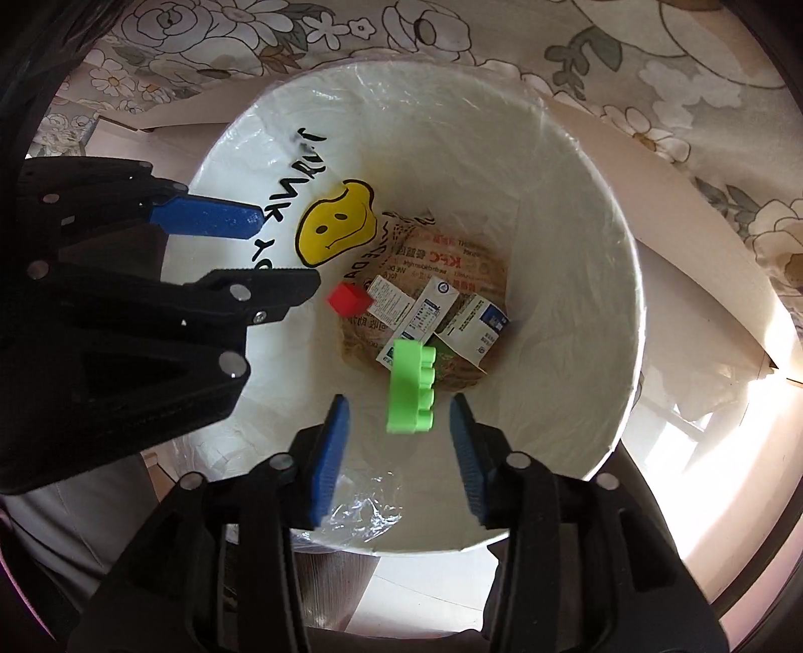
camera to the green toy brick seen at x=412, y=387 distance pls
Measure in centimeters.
13.7 cm
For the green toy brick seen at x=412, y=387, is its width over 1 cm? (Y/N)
Y
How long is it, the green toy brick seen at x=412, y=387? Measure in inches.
1.7 in
